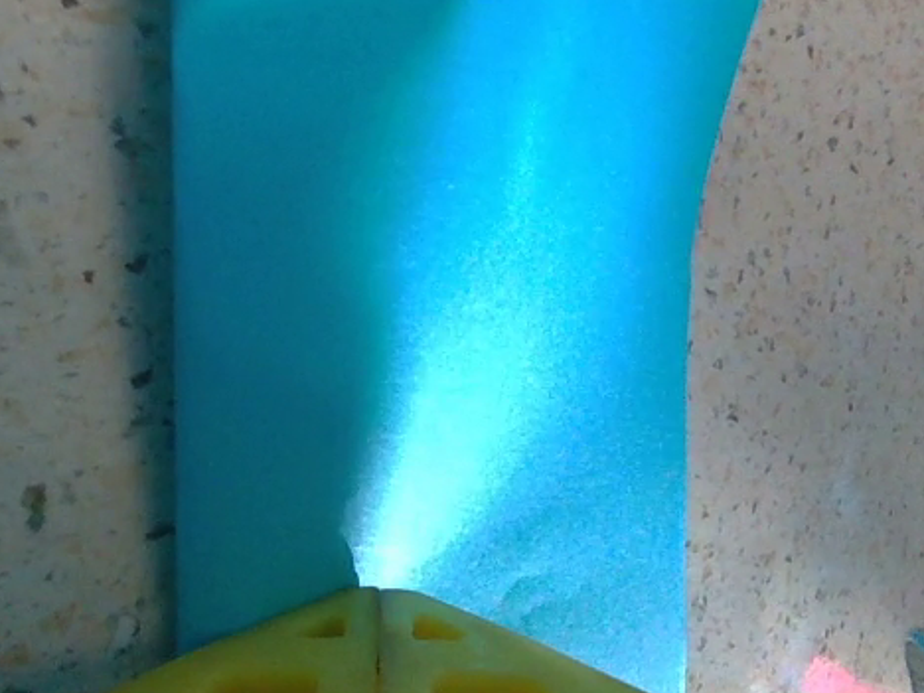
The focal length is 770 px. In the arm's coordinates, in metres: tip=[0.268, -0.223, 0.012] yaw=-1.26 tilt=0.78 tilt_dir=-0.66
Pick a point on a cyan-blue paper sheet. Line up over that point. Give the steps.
Cyan-blue paper sheet: pixel (427, 233)
Going straight down, the gripper lands at: (367, 627)
Gap right in the image ≈ 0.007 m
Gap up in the image ≈ 0.049 m
Image right, in the arm's axes = (cos(yaw), sin(yaw)) = (cos(-1.26), sin(-1.26)) = (0.306, -0.952)
Image up, in the arm's axes = (-sin(yaw), cos(yaw)) = (0.952, 0.306)
Move = gap right × image right + gap up × image up = 0.007 × (0.306, -0.952) + 0.049 × (0.952, 0.306) = (0.049, 0.008) m
Goal = tip + move = (0.268, -0.223) + (0.049, 0.008) = (0.317, -0.215) m
Length of the move = √(0.049² + 0.008²) = 0.050 m
Lined up already (within 0.02 m)? 0.050 ≥ 0.02, so no
